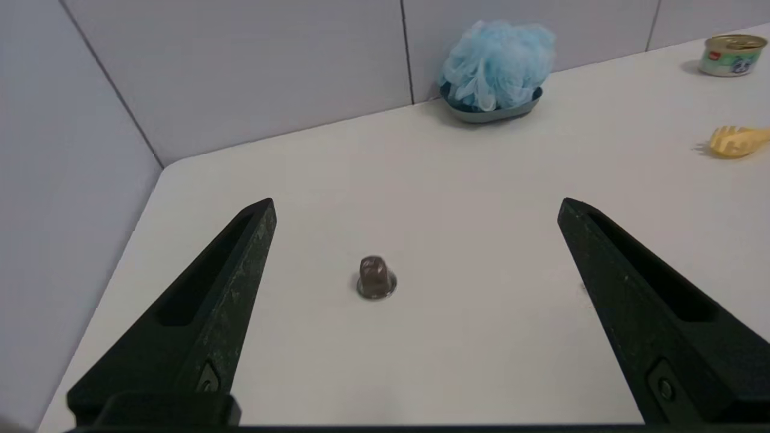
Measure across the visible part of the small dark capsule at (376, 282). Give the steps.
Real span ≈ 3.7 cm
Edge pixels: (374, 299), (381, 257)
Span in pixels = √((381 - 374)² + (299 - 257)²) = 43 px
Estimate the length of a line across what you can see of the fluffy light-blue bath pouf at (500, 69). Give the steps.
Real span ≈ 13.6 cm
Edge pixels: (444, 62), (548, 76)
Span in pixels = √((548 - 444)² + (76 - 62)²) = 105 px
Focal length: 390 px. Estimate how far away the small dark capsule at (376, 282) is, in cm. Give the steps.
Depth = focal length × real span / span in pixels = 390 × 3.7 / 43 = 33.6 cm
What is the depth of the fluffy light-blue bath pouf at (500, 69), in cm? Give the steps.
Depth = focal length × real span / span in pixels = 390 × 13.6 / 105 = 50.5 cm
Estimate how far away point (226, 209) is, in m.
0.474
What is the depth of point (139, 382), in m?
0.063
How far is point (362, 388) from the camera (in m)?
0.270
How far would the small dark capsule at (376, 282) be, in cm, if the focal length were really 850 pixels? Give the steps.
Depth = focal length × real span / span in pixels = 850 × 3.7 / 43 = 73.1 cm
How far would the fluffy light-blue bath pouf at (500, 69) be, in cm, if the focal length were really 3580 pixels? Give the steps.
Depth = focal length × real span / span in pixels = 3580 × 13.6 / 105 = 463.7 cm
